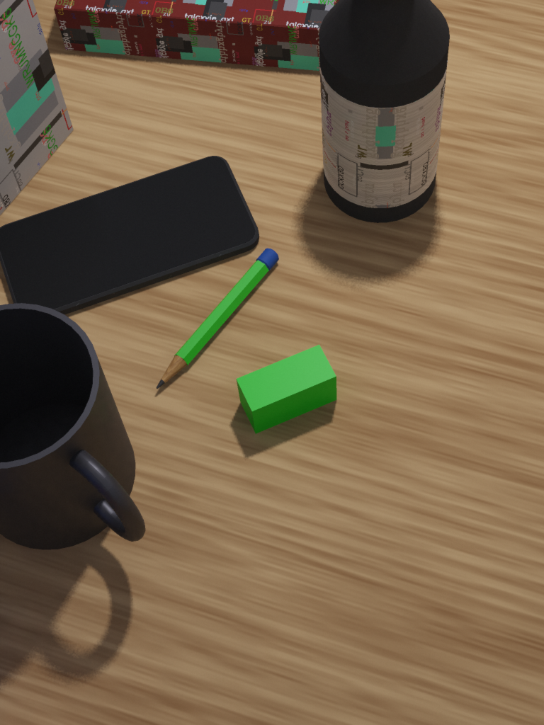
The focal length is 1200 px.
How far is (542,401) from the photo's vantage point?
661mm

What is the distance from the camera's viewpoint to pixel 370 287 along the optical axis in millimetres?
703

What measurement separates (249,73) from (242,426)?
0.840ft

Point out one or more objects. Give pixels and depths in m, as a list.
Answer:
- pencil (220, 314): 0.689 m
- block (287, 389): 0.643 m

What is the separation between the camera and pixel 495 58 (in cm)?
78.1

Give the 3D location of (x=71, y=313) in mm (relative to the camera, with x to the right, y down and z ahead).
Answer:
(-118, -29, 707)

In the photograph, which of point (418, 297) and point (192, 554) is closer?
point (192, 554)

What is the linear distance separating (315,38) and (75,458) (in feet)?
1.115

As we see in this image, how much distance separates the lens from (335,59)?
623 millimetres

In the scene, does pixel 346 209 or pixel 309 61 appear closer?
pixel 346 209

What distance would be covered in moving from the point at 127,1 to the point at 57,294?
0.677 ft

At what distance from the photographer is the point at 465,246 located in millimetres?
713

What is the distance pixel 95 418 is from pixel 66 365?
7.5 cm

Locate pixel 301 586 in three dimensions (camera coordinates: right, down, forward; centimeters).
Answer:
(1.5, 11.5, 61.9)

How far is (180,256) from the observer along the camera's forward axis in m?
0.711

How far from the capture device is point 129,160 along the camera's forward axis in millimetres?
759

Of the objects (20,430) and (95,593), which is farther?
(20,430)

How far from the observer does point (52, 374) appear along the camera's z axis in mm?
644
